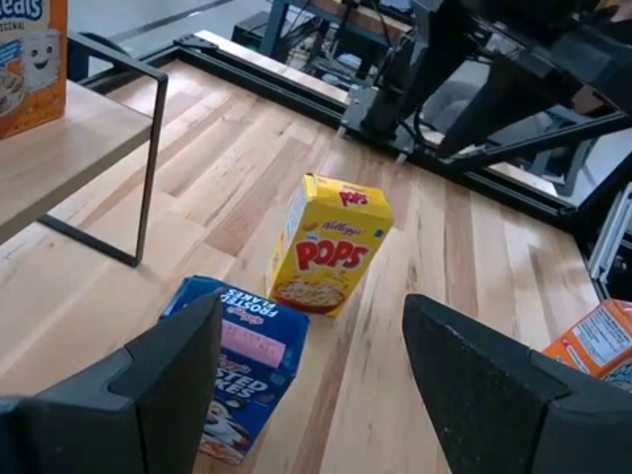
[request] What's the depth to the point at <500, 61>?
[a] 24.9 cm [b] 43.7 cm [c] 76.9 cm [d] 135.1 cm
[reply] a
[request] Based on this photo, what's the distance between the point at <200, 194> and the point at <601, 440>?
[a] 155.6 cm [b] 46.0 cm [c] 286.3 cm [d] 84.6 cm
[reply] b
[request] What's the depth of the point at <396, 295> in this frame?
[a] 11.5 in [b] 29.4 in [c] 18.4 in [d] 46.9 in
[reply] c
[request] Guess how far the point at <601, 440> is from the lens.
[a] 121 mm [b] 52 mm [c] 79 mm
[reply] b
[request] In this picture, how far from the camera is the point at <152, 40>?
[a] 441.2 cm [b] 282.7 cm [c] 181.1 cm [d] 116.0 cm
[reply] b
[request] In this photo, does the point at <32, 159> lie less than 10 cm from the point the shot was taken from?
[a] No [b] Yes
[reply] a
